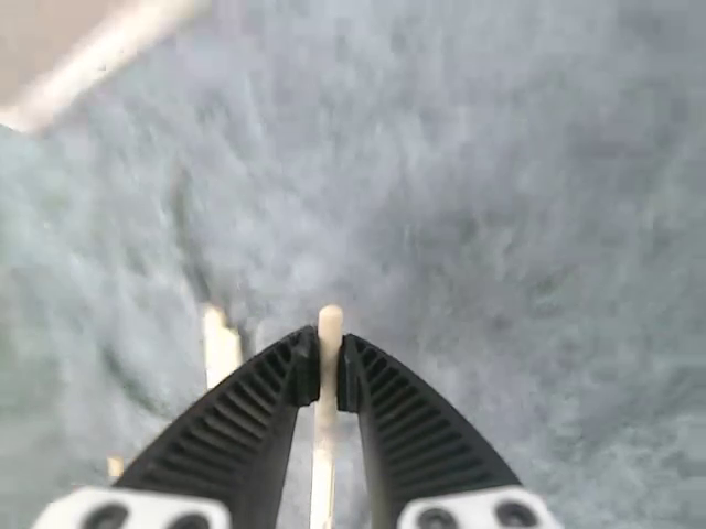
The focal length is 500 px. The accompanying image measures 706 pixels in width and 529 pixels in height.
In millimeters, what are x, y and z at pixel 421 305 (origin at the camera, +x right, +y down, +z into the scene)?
(17, 12, 147)

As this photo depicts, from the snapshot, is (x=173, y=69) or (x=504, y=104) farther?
(x=173, y=69)

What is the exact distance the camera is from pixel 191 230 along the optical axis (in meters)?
0.167

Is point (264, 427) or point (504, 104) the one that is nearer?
point (264, 427)

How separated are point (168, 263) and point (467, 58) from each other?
115 millimetres

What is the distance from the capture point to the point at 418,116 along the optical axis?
0.146 m

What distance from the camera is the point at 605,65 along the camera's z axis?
13.3 centimetres

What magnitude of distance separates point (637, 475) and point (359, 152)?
0.119 m

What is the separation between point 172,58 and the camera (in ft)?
0.545

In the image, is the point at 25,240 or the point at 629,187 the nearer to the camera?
the point at 629,187

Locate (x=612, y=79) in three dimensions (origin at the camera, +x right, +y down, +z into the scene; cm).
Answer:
(6.6, -4.9, 13.3)

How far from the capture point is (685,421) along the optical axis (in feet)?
0.428

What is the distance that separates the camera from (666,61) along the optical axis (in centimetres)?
12.9

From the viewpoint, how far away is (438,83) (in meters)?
0.144

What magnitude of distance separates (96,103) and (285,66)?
0.234 feet

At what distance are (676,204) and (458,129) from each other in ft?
0.199

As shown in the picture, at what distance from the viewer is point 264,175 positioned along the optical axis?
159 mm

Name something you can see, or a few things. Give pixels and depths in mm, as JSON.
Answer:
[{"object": "chopstick", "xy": [330, 322], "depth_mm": 120}]
